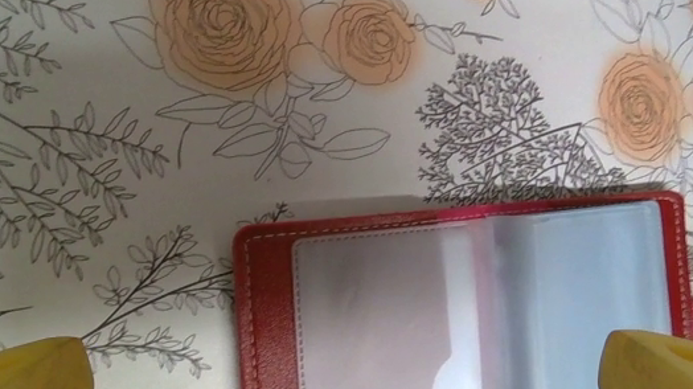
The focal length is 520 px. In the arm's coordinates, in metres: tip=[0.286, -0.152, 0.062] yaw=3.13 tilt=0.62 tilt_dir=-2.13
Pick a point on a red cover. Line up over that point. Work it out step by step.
Red cover: pixel (267, 336)
Spot straight below the gripper: (287, 313)
Gap right in the image ≈ -0.005 m
Gap up in the image ≈ -0.006 m
Image right, in the arm's axes = (cos(yaw), sin(yaw)) = (cos(3.13), sin(3.13)) = (-1.000, 0.012)
Image up, in the arm's axes = (-sin(yaw), cos(yaw)) = (-0.012, -1.000)
Move = gap right * image right + gap up * image up = -0.005 * (-1.000, 0.012) + (-0.006) * (-0.012, -1.000) = (0.005, 0.006) m
Goal = tip + move = (0.286, -0.152) + (0.005, 0.006) = (0.291, -0.146) m
Distance to move = sqrt(0.005^2 + 0.006^2) = 0.008 m
Lined up before the move (within 0.02 m)? 0.008 < 0.02, so yes
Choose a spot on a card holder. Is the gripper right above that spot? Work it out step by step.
Card holder: pixel (419, 347)
Spot straight below the gripper: (287, 313)
Gap right in the image ≈ 0.041 m
Gap up in the image ≈ -0.015 m
Image right, in the arm's axes = (cos(yaw), sin(yaw)) = (cos(3.13), sin(3.13)) = (-1.000, 0.012)
Image up, in the arm's axes = (-sin(yaw), cos(yaw)) = (-0.012, -1.000)
Move = gap right * image right + gap up * image up = 0.041 * (-1.000, 0.012) + (-0.015) * (-0.012, -1.000) = (-0.041, 0.015) m
Goal = tip + move = (0.286, -0.152) + (-0.041, 0.015) = (0.245, -0.137) m
Distance to move = sqrt((-0.041)^2 + 0.015^2) = 0.044 m
Lined up (within 0.02 m)? 0.044 >= 0.02, so no
